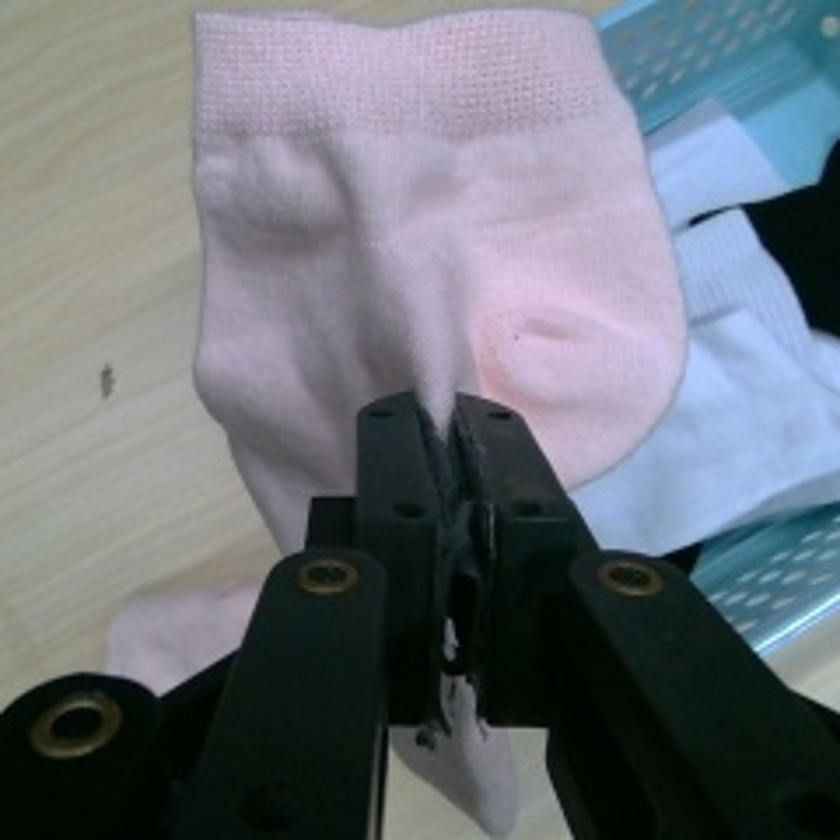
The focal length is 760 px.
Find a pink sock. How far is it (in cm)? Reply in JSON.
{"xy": [435, 246], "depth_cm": 12.2}
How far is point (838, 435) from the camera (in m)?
0.288
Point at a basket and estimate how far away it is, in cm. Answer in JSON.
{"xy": [806, 64], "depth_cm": 35.6}
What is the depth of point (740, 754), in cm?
5.2
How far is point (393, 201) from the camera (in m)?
0.128
